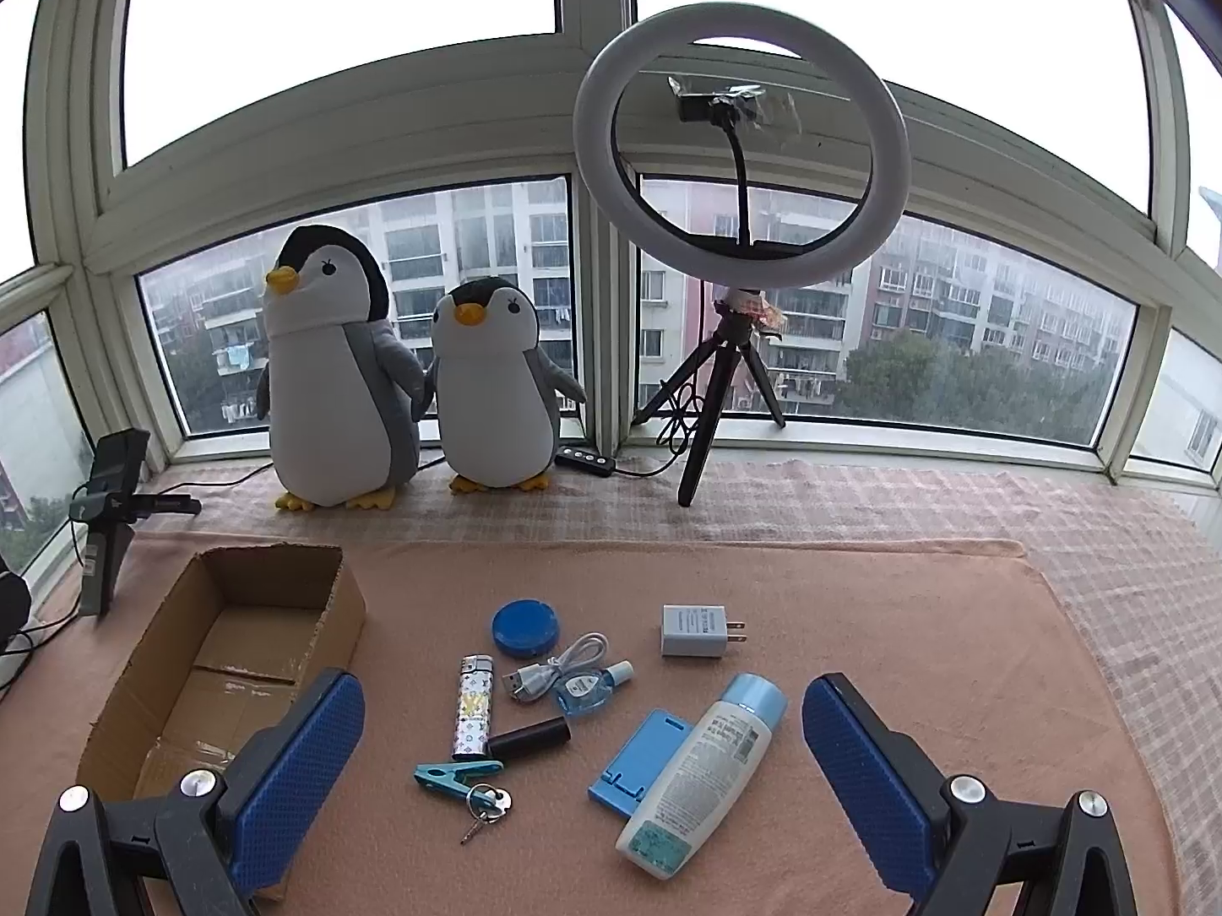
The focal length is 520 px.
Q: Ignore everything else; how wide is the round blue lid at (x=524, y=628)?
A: 5.0 cm
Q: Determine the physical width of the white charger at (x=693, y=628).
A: 3.8 cm
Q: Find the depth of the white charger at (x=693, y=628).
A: 36.2 cm
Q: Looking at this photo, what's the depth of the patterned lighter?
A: 35.4 cm
